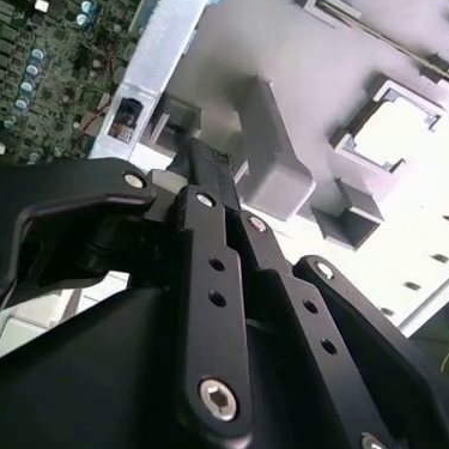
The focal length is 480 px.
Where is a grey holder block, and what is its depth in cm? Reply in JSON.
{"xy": [350, 229], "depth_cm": 39.7}
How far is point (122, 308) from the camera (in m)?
0.082
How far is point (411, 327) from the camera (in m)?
0.491
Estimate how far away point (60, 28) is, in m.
0.326
